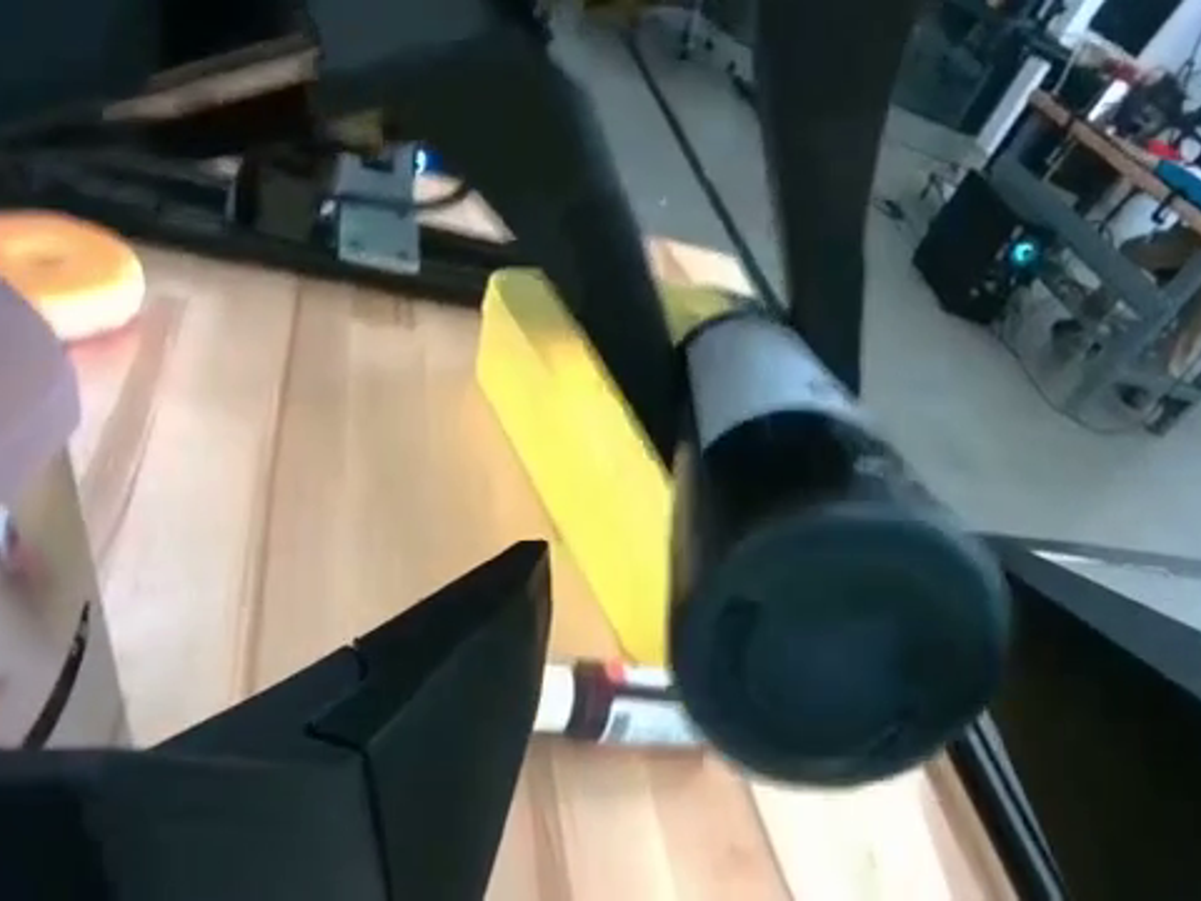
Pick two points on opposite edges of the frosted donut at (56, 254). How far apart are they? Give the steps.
Actual size ≈ 8.3 cm
Edges: (10, 213), (127, 322)
Apparent size = √((127 - 10)² + (322 - 213)²) = 160 px
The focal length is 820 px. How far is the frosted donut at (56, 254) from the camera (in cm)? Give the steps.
Depth = focal length × actual size / apparent size = 820 × 8.3 / 160 = 42.5 cm
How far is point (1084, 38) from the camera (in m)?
3.508
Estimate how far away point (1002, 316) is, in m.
3.608
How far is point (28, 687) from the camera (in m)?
0.175
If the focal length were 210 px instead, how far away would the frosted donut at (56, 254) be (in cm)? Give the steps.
Depth = focal length × actual size / apparent size = 210 × 8.3 / 160 = 10.9 cm
